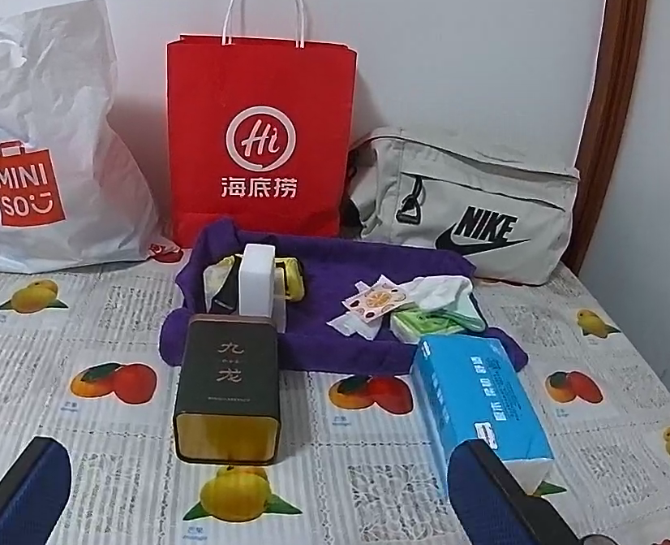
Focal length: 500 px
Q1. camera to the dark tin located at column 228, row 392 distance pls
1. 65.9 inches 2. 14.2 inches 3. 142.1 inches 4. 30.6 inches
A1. 2.

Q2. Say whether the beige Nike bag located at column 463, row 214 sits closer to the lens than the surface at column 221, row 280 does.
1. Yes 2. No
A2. 2.

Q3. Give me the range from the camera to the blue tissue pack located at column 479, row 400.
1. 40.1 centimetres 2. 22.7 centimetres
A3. 1.

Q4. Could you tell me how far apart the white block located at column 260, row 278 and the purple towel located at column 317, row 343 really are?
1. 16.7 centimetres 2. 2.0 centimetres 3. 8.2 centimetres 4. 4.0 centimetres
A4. 3.

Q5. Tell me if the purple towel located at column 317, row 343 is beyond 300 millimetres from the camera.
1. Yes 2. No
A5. 1.

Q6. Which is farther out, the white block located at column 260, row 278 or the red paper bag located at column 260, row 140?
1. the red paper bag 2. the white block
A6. 1.

